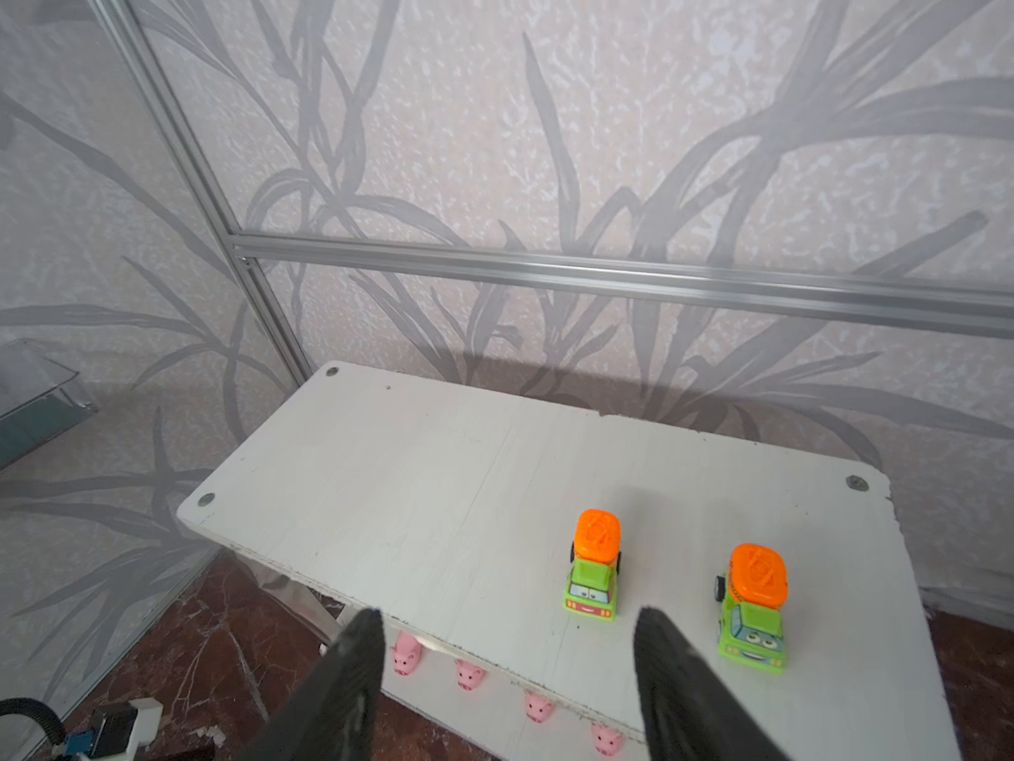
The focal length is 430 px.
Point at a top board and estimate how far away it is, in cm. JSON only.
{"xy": [407, 489], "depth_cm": 33.7}
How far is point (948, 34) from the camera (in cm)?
29.1
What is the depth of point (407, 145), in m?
0.52
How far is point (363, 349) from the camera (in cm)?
80.1
